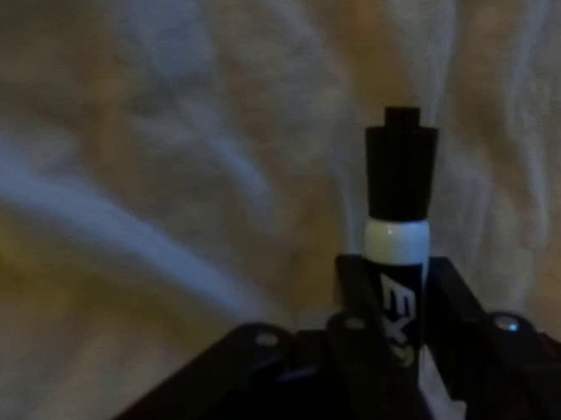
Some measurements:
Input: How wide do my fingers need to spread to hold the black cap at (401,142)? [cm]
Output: 1.5 centimetres
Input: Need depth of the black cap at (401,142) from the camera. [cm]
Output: 14.4 centimetres
